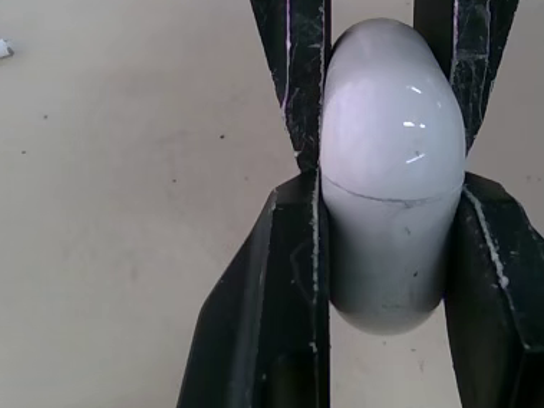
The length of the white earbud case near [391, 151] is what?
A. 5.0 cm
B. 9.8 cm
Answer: A
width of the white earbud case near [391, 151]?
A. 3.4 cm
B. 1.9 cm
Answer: B
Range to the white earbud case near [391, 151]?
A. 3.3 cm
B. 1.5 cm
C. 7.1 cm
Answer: C
